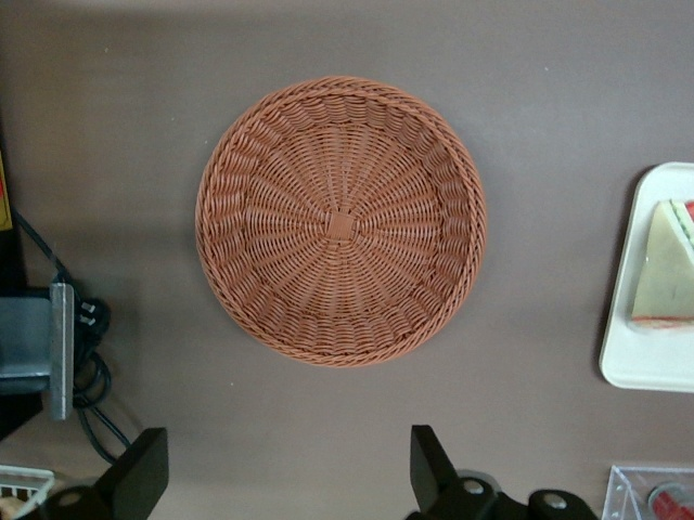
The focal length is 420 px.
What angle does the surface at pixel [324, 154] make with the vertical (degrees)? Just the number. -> 87
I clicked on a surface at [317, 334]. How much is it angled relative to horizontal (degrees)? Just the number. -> 48
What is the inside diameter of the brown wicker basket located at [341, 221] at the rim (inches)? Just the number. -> 10.6
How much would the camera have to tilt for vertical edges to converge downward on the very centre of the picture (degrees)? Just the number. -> 11
